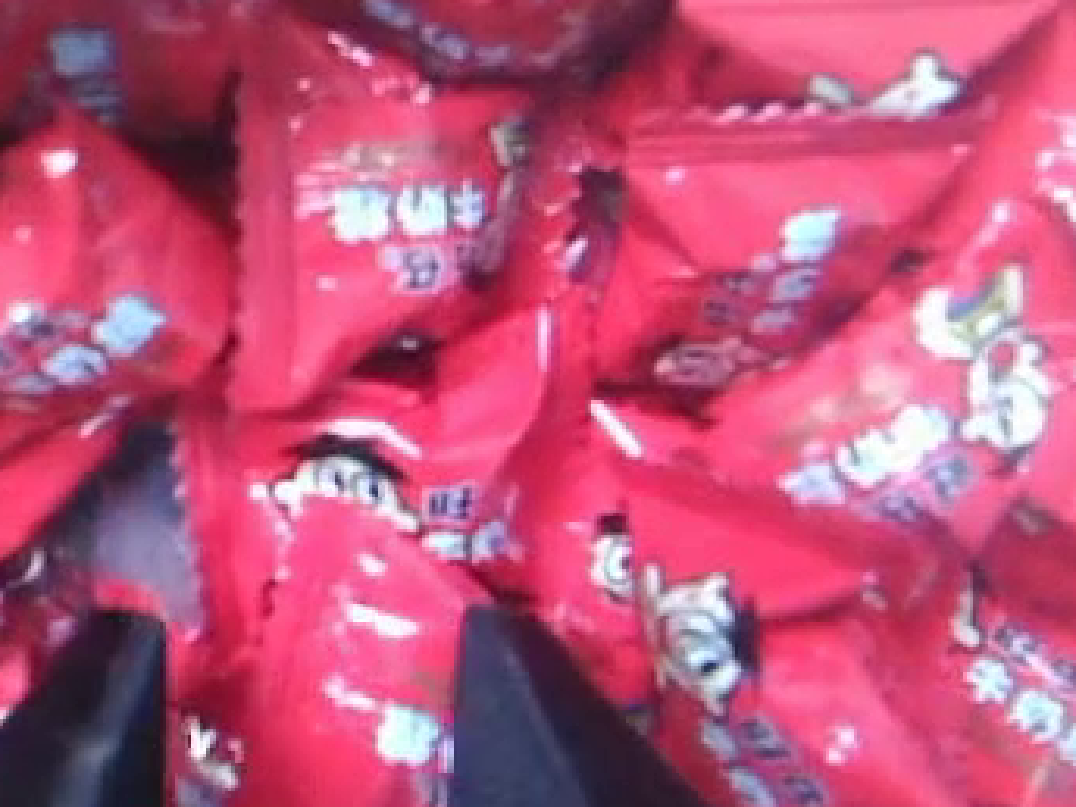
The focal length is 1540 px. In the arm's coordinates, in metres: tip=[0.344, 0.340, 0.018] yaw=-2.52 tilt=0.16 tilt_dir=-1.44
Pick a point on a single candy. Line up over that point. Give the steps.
Single candy: pixel (339, 720)
Going straight down, the gripper lands at: (312, 686)
Gap right in the image ≈ 0.002 m
Gap up in the image ≈ -0.003 m
Image right, in the arm's axes = (cos(yaw), sin(yaw)) = (cos(-2.52), sin(-2.52)) = (-0.813, -0.582)
Image up, in the arm's axes = (-sin(yaw), cos(yaw)) = (0.582, -0.813)
Move = gap right · image right + gap up · image up = 0.002 · (-0.813, -0.582) + (-0.003) · (0.582, -0.813) = (-0.003, 0.001) m
Target = tip + move = (0.344, 0.340) + (-0.003, 0.001) = (0.341, 0.341) m
Length of the move = √((-0.003)² + 0.001²) = 0.003 m
Lined up already (within 0.02 m)? 0.003 < 0.02, so yes
